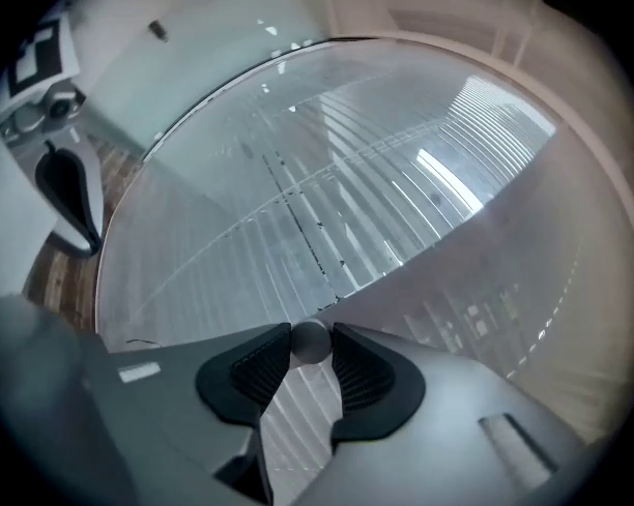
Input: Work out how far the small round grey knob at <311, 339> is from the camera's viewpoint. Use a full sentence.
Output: Seen from the camera, the small round grey knob at <311, 339> lies at a depth of 94 mm.
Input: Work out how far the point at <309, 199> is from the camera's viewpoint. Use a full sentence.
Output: Seen from the camera, the point at <309, 199> lies at a depth of 151 mm.
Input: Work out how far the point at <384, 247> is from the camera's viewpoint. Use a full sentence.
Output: Seen from the camera, the point at <384, 247> lies at a depth of 119 mm.
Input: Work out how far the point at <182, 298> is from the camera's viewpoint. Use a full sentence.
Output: Seen from the camera, the point at <182, 298> lies at a depth of 154 mm.
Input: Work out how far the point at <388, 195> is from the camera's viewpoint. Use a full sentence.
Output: Seen from the camera, the point at <388, 195> lies at a depth of 131 mm.
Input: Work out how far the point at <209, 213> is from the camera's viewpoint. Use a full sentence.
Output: Seen from the camera, the point at <209, 213> lies at a depth of 189 mm.
